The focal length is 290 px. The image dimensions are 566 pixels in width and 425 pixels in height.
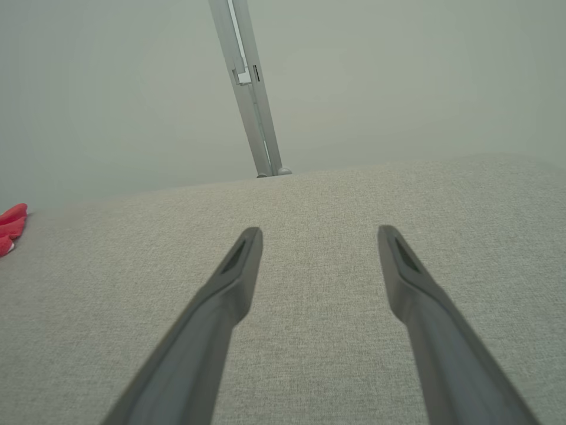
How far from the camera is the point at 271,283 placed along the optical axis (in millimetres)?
265

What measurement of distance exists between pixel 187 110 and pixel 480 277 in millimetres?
676

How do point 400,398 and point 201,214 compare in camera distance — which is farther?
point 201,214

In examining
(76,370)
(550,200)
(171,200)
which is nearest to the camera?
(76,370)

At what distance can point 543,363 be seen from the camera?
0.169 meters

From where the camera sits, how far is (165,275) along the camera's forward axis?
0.301 m

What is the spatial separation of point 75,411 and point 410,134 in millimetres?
694

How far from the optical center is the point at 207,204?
0.413m

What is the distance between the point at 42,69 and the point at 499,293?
36.94 inches

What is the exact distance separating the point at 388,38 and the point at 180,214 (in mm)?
502

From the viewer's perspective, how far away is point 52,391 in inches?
8.86

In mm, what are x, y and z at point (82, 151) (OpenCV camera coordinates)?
(-522, -160, 796)

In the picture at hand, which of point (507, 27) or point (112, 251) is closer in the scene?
point (112, 251)

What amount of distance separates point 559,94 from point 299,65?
55.2cm

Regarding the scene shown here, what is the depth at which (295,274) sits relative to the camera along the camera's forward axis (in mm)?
269

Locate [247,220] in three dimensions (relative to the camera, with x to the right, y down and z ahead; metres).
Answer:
(-0.042, 0.010, 0.357)

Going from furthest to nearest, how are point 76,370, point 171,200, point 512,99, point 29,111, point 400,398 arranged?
1. point 29,111
2. point 512,99
3. point 171,200
4. point 76,370
5. point 400,398

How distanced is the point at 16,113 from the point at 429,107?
0.996 metres

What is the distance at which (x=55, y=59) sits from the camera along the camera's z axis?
0.664m

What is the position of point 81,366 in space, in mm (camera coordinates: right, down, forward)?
(-158, 121, 237)

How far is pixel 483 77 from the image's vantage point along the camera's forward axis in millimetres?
552

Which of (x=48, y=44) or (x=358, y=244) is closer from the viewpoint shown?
(x=358, y=244)

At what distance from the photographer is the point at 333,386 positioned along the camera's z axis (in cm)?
18.6
